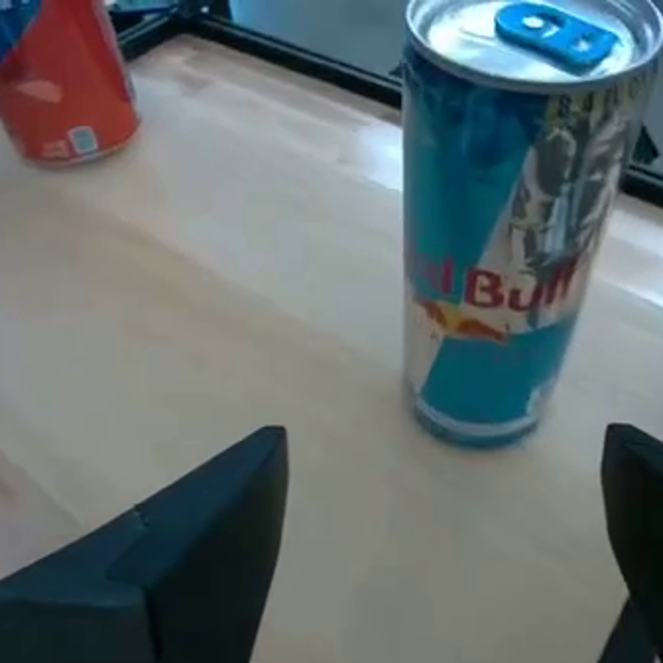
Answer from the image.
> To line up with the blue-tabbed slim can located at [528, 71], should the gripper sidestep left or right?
Right.
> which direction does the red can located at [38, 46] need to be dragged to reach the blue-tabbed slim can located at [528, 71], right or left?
Right.
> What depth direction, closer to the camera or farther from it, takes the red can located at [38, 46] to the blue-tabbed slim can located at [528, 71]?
Closer.
